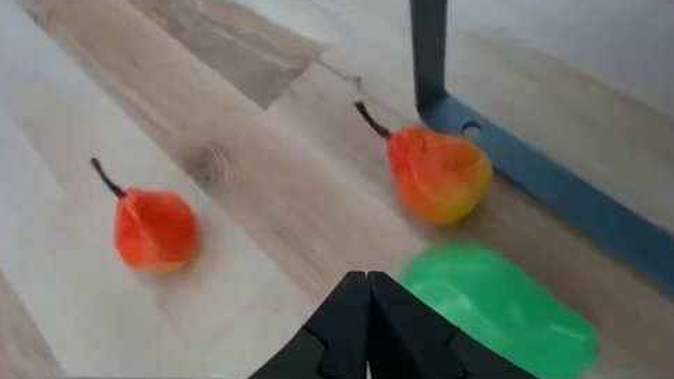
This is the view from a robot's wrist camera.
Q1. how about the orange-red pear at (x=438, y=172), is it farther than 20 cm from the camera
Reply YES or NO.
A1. NO

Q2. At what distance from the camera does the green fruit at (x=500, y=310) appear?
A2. Somewhere near 12.8 cm.

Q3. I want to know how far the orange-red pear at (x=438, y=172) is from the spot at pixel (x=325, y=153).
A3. Around 5.4 cm.

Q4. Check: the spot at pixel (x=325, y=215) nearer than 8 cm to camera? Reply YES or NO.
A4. NO

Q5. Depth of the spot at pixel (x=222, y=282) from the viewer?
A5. The depth is 17.0 cm.

